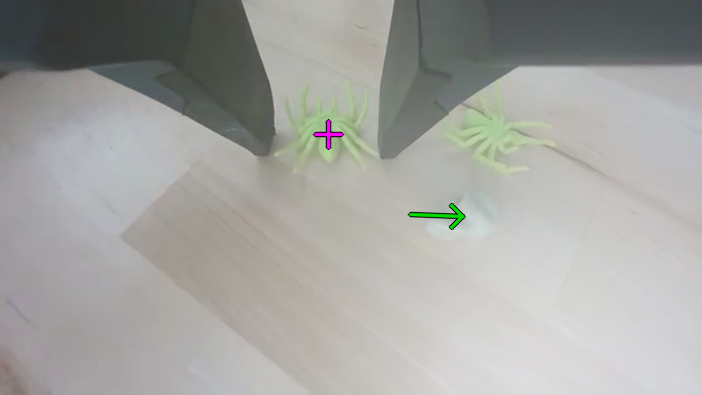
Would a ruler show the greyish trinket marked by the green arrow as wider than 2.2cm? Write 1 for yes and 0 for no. 0
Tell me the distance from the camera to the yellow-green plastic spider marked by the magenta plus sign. Depth: 10.8cm.
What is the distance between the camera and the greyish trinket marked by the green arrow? About 9.8cm.
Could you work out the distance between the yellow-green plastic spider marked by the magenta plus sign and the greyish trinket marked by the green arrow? It comes to 4.6cm.
